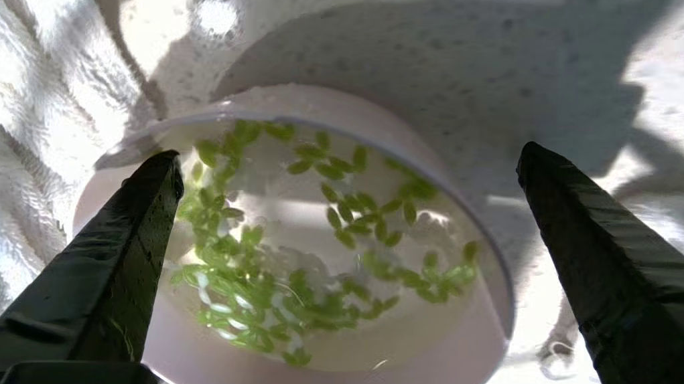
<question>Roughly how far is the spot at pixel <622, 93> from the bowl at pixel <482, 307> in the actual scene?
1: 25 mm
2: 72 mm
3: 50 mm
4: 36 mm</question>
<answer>2: 72 mm</answer>
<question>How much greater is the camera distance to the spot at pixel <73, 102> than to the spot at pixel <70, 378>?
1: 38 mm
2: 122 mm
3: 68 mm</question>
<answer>3: 68 mm</answer>
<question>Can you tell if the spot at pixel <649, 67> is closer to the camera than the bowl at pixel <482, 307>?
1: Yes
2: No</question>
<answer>1: Yes</answer>
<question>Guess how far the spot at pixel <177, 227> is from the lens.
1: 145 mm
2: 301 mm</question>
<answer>1: 145 mm</answer>
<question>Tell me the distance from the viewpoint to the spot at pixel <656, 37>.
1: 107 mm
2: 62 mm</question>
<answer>1: 107 mm</answer>
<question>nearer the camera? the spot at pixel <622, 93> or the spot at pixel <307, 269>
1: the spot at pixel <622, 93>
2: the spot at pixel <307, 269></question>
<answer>1: the spot at pixel <622, 93></answer>
